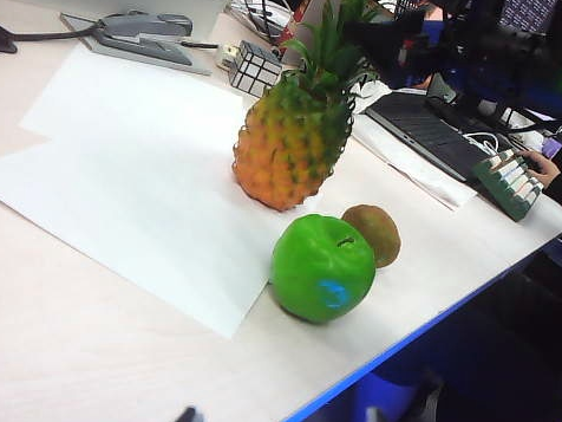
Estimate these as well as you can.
Prompt: If each object's y is its pixel distance from the top edge of the image, which is farther from zero, the pineapple or the apple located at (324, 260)?
Response: the apple

Prompt: If you pan a magnifier upward starting at the photo's bottom edge, which of the pineapple or the apple does it pass over first?
Response: the apple

